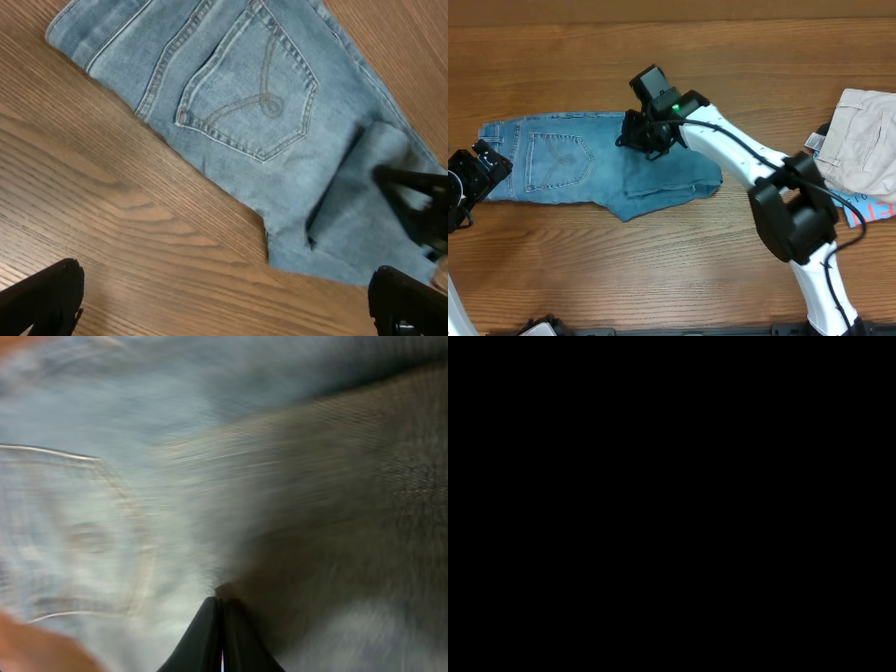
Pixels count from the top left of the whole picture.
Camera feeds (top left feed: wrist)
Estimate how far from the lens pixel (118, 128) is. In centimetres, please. About 29.0 cm from the camera.
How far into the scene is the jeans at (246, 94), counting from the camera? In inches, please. I'd say 12.6 in.
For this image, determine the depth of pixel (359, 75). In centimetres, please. 35.7 cm or so.
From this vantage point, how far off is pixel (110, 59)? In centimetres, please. Pixel (110, 59) sits about 26.9 cm away.
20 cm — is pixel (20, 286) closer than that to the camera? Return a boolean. True
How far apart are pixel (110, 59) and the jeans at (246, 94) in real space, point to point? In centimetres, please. ~13.5 cm
